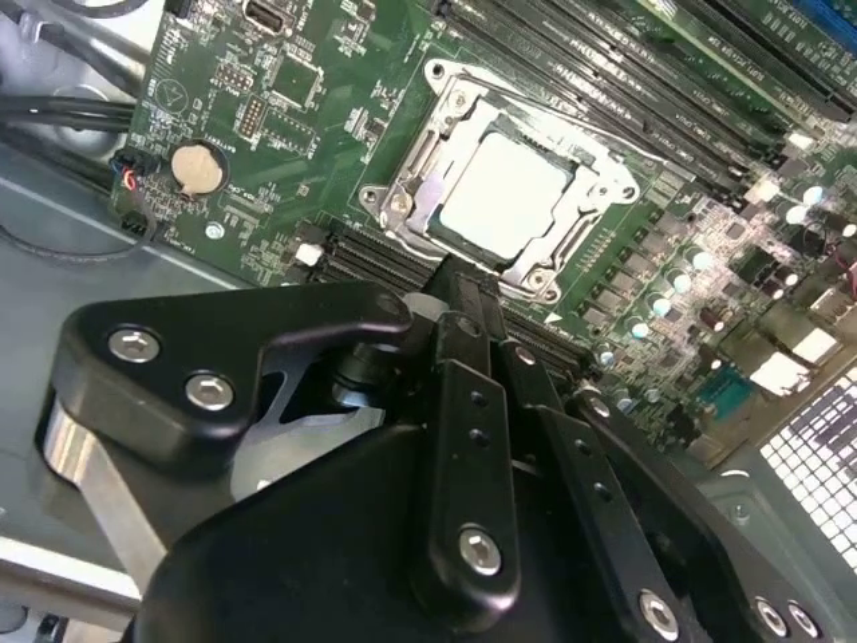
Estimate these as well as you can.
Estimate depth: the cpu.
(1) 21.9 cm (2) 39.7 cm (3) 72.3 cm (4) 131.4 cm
1
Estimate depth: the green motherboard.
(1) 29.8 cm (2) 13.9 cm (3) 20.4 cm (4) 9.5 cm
3
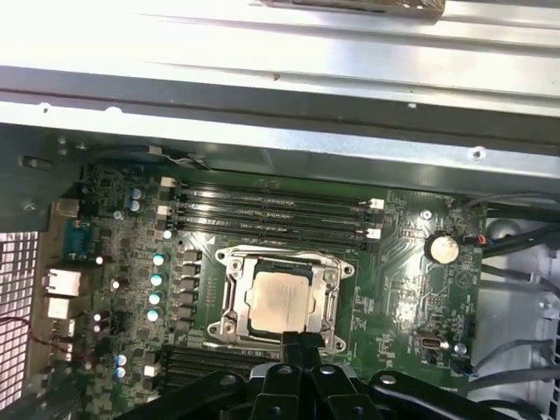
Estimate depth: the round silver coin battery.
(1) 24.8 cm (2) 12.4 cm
1
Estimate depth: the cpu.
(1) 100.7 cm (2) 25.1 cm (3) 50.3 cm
2
